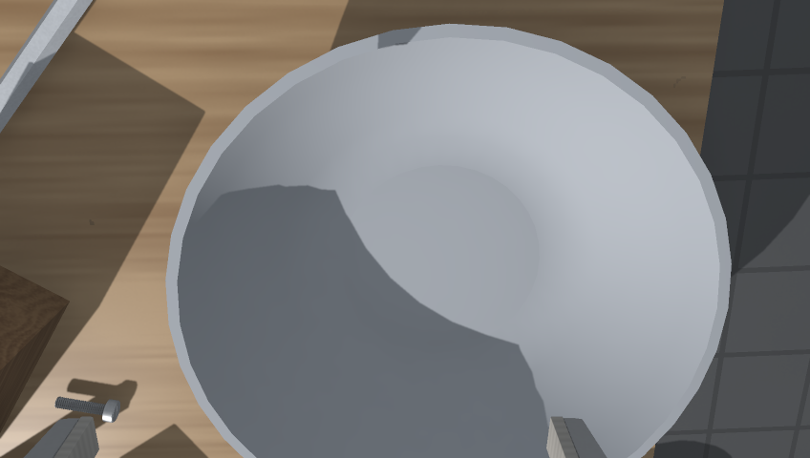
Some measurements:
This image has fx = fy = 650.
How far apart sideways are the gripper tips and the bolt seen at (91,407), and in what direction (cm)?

9.0 cm left

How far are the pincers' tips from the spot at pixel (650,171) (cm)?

around 10.9 cm

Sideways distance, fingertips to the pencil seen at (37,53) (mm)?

84 mm left

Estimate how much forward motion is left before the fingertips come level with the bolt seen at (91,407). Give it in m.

around 0.087 m

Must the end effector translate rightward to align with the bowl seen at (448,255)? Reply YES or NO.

YES

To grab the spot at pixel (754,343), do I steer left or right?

right

